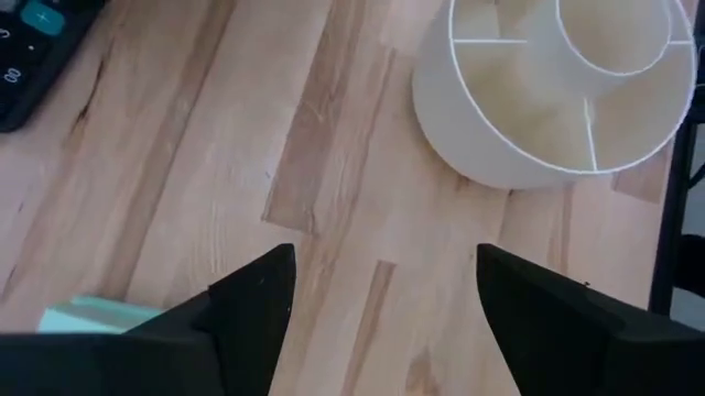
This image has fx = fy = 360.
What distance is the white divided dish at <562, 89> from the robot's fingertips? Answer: roughly 5.9 inches
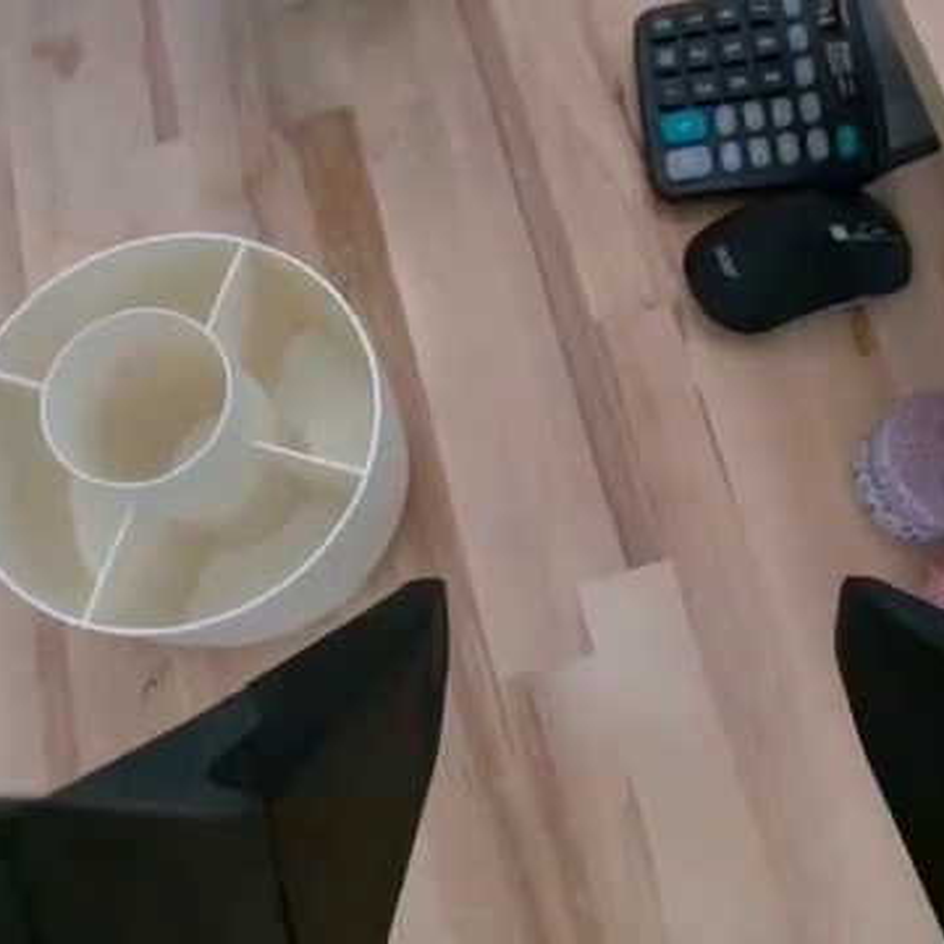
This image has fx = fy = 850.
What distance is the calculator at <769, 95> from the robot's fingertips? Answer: roughly 15.7 inches
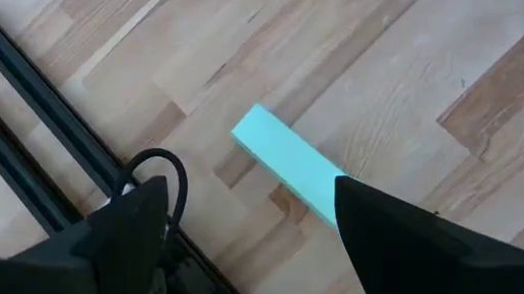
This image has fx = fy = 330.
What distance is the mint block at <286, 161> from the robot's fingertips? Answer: roughly 3.9 inches
